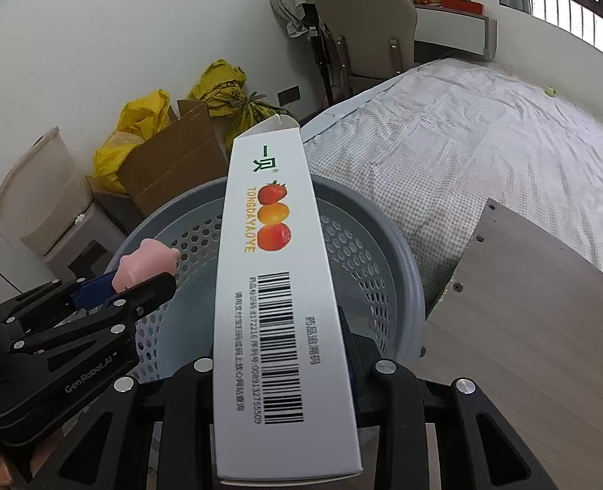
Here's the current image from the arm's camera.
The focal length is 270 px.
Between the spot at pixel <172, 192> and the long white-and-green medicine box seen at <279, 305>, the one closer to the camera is the long white-and-green medicine box seen at <279, 305>.
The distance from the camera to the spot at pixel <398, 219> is thirty-six centimetres.
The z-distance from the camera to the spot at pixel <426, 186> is thirty-seven centimetres.
